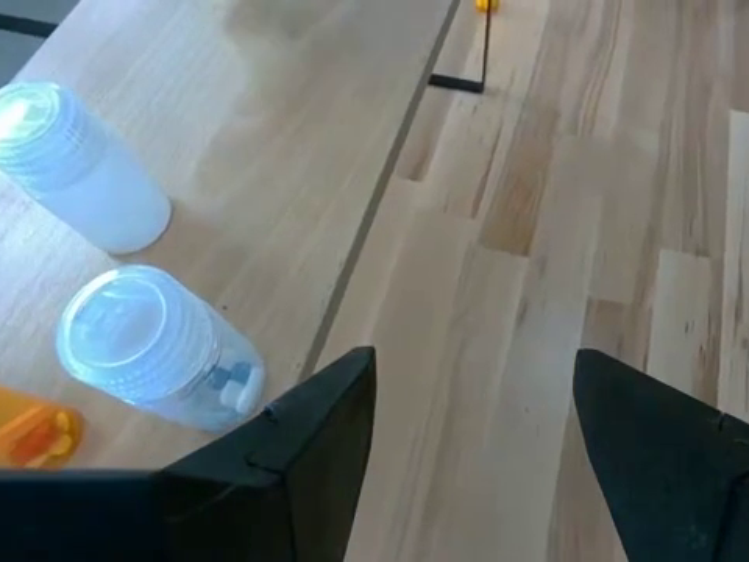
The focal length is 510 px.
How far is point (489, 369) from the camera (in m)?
0.329
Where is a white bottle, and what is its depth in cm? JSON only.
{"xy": [38, 135], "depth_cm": 15.1}
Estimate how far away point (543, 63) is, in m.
0.445
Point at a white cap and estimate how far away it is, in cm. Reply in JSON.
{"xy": [134, 328], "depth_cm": 11.6}
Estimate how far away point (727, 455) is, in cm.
6.3
